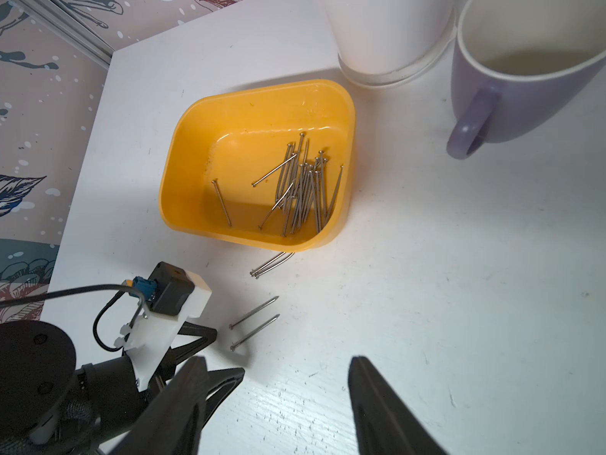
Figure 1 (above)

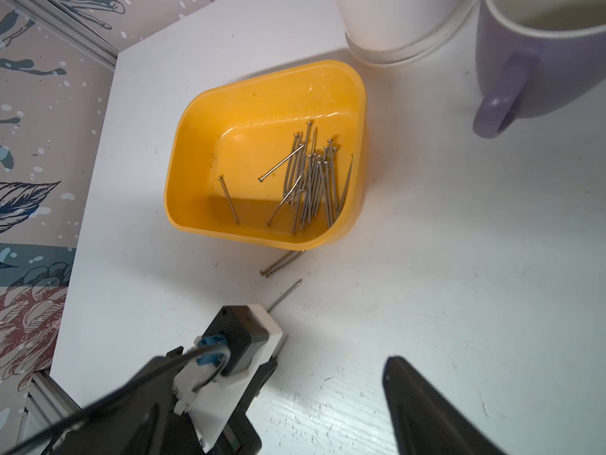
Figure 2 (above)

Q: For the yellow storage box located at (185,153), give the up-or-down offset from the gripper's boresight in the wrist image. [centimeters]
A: up: 1.0 cm
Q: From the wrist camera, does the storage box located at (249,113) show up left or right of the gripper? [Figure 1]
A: left
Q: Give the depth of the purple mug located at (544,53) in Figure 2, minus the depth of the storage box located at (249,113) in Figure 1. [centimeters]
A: -19.9 cm
